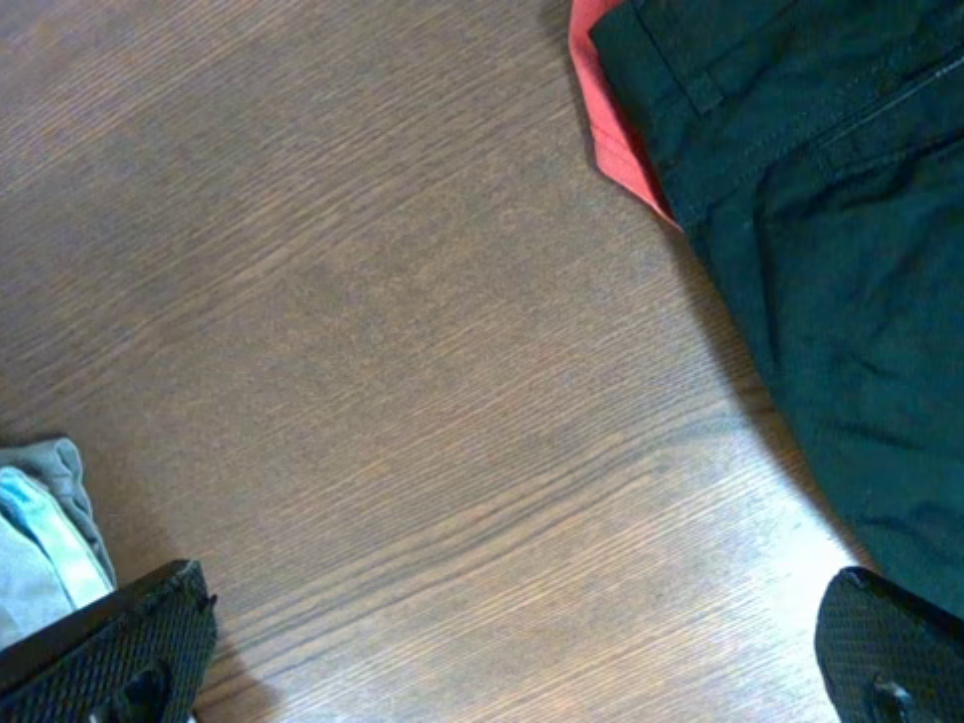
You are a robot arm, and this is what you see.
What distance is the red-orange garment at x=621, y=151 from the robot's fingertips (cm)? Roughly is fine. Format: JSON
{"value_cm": 24}
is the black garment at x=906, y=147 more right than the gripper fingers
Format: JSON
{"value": true}
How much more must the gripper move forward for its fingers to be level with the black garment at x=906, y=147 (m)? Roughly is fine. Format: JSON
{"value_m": 0.20}
